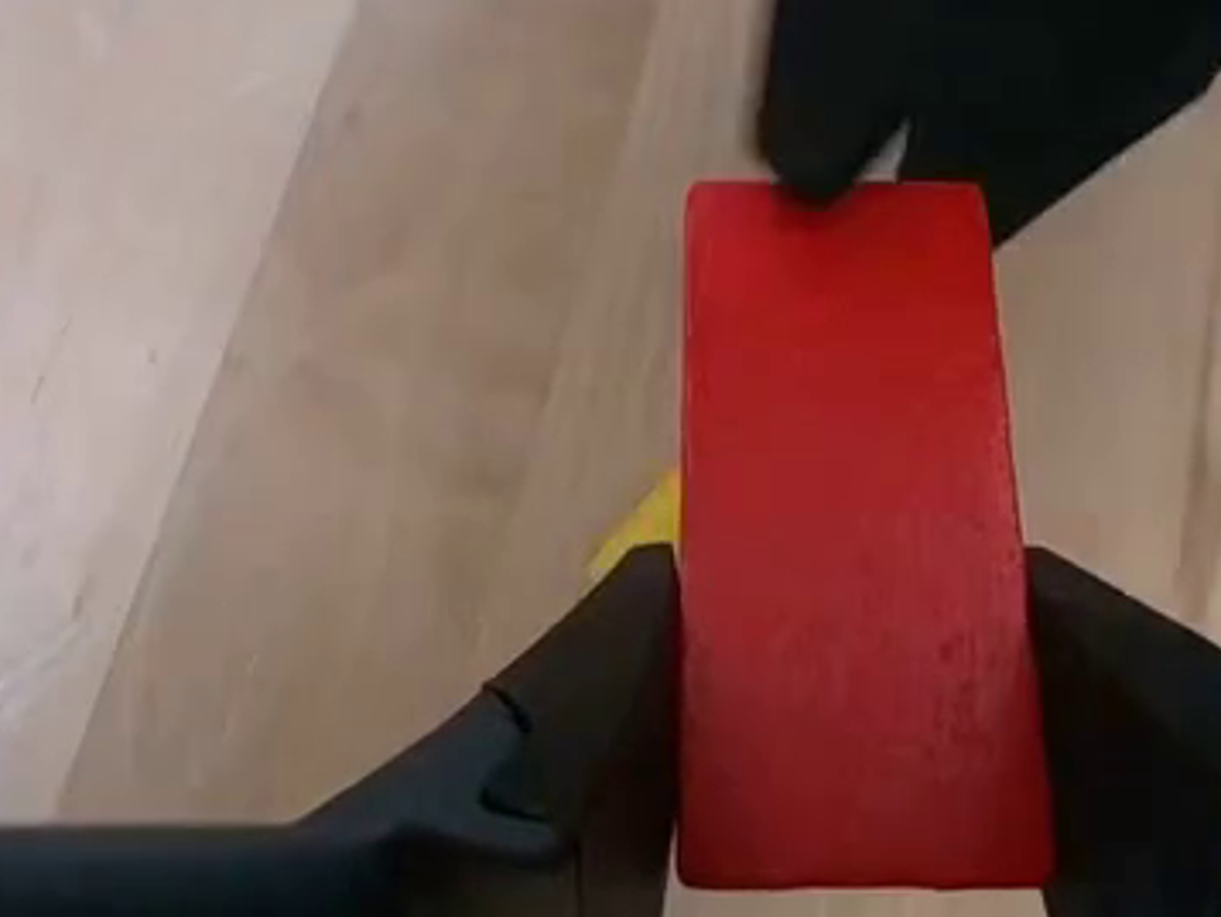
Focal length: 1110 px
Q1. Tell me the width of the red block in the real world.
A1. 2.7 cm

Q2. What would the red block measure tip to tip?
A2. 6.1 cm

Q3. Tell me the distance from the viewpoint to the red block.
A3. 8.7 cm

